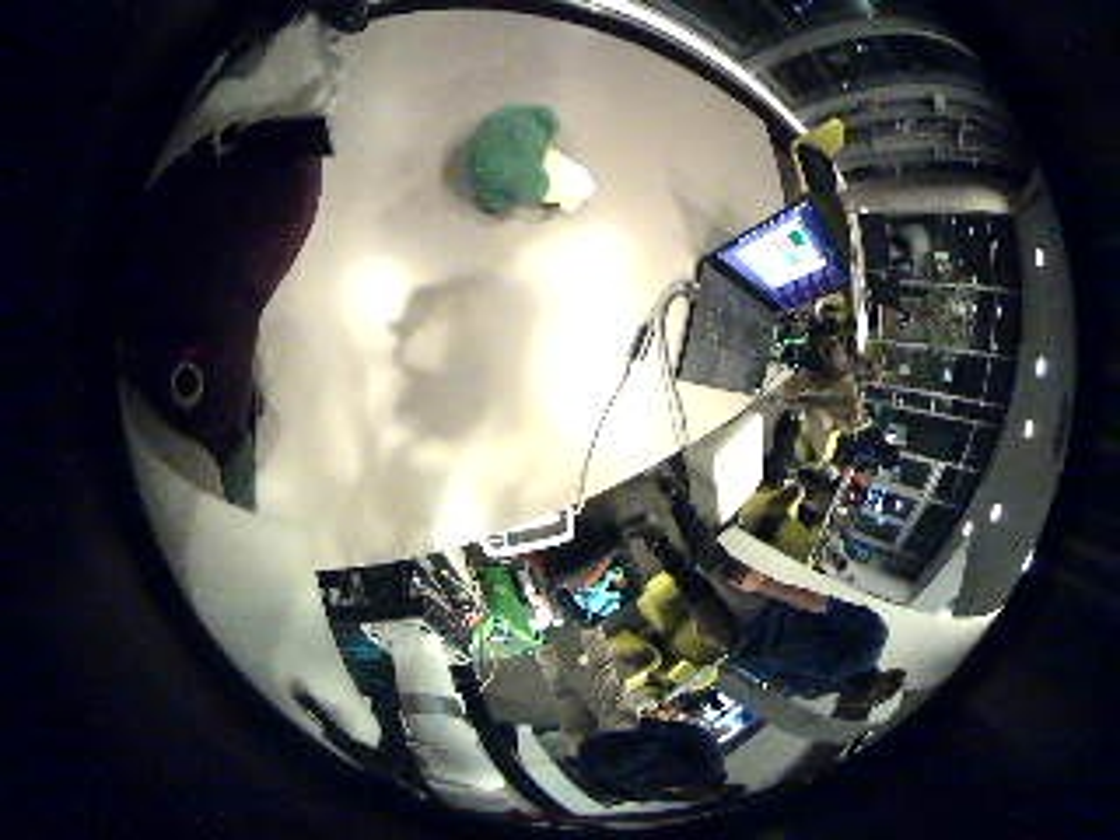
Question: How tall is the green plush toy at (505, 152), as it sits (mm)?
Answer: It's 94mm tall.

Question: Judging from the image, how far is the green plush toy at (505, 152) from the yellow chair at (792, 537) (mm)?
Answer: They're about 2805mm apart.

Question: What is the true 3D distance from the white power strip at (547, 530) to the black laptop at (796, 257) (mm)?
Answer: Around 1271mm.

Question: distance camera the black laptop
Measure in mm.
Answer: Maybe 433mm.

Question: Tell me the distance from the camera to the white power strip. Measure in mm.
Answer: Estimated at 982mm.

